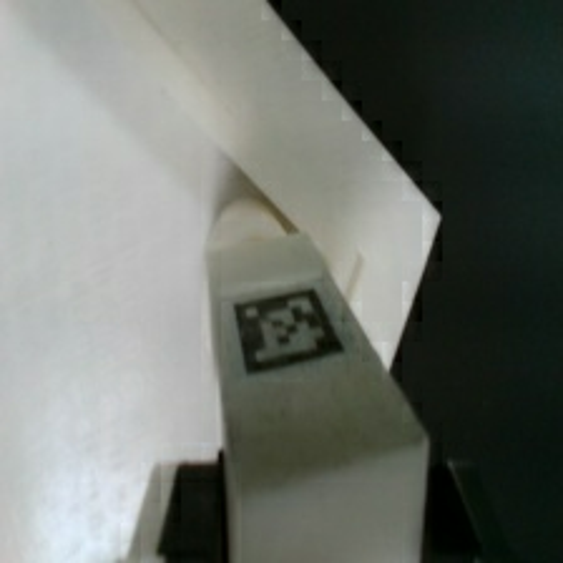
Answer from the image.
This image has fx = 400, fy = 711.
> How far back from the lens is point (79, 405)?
approximately 14.5 cm
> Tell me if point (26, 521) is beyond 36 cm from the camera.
no
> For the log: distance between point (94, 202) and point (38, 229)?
approximately 1.9 cm
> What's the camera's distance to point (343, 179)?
approximately 12.4 cm
